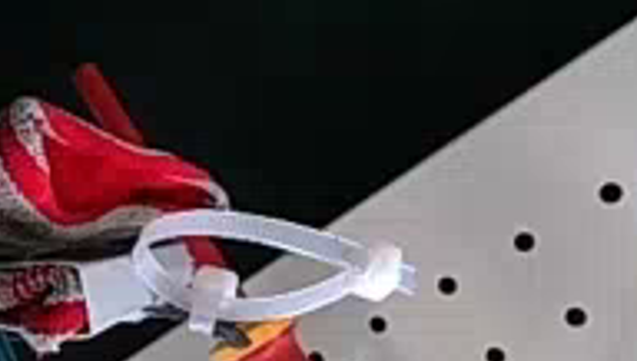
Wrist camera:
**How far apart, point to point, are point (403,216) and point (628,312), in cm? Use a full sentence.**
The direct distance between point (403,216) and point (628,312) works out to 7.6 centimetres.

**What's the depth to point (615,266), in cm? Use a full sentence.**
In this image, the depth of point (615,266) is roughly 23.3 centimetres.

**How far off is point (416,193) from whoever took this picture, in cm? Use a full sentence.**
In camera coordinates, point (416,193) has a depth of 25.1 centimetres.

